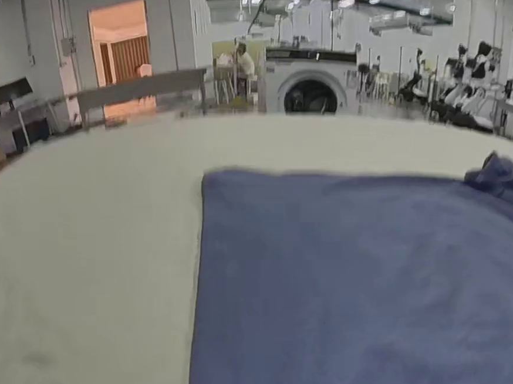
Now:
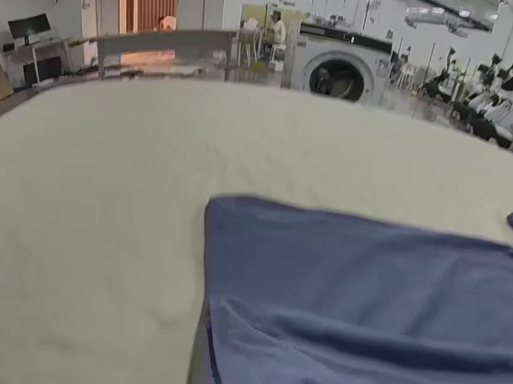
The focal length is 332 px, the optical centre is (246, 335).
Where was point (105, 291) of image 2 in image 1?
[84, 310]
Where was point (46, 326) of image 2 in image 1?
[30, 347]
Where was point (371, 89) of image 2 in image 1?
[345, 103]
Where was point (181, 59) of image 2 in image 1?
[162, 105]
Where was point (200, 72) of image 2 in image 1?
[182, 115]
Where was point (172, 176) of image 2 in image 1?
[147, 205]
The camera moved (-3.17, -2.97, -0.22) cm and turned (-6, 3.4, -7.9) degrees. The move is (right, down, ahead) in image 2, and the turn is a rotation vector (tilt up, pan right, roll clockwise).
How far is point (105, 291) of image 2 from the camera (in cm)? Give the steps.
Same point in image 1: (84, 310)
Lens distortion: too large to triangulate
Depth by eye ~ 23.3 cm
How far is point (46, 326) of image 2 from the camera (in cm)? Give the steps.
Same point in image 1: (30, 347)
Lens distortion: too large to triangulate
Depth by eye ~ 20.5 cm
